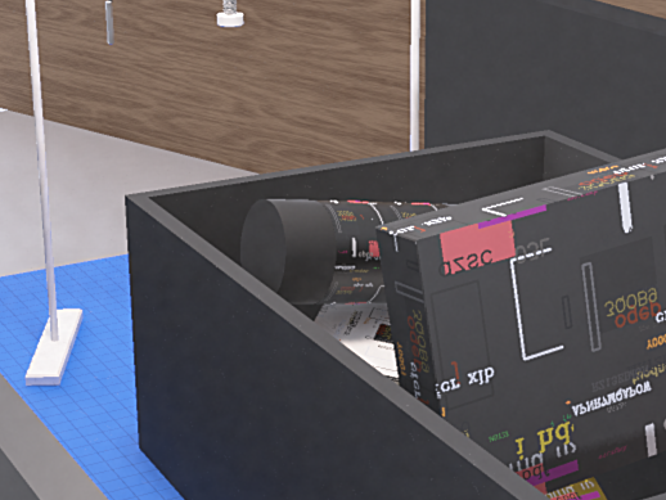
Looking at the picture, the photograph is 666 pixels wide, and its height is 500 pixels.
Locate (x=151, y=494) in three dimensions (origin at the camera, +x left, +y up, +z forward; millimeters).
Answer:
(142, -191, 1235)

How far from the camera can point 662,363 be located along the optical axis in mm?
1015

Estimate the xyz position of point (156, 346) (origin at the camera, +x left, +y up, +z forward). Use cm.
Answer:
(13.7, -7.5, 122.6)

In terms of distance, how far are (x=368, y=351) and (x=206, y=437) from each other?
0.138m

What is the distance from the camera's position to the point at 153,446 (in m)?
1.273

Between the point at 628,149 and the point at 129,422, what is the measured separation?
46.36 inches

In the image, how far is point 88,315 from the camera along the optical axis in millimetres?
1587

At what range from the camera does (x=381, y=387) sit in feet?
2.929

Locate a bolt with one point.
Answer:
(229, 3)

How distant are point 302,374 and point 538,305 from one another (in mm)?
152

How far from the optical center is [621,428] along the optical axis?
1010 millimetres

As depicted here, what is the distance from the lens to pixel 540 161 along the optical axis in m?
1.395

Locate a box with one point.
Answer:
[608, 306]

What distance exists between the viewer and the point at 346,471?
3.099ft

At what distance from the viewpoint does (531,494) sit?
2.535 feet
